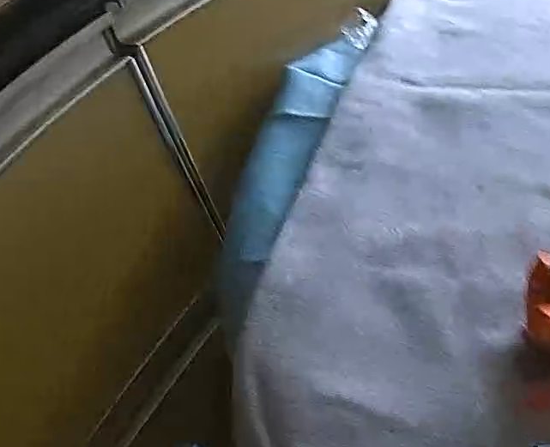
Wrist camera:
Looking through the camera, the bench at 535,139 is about 0.294m away.
The z-distance from the camera to pixel 418,173 is 0.295m.
Pixel 306,241 appears at a camera distance of 0.278m.
In camera coordinates, pixel 131,226 has a depth of 0.339m.
The distance between the camera and pixel 194,292 comes out to 0.398m.
Looking at pixel 459,291 and pixel 268,82, what sits nearer the lens is pixel 459,291.
The distance between the lens and pixel 0,201 is 0.263m.
The distance of pixel 131,226 from the bench at 535,139 is about 0.262m.
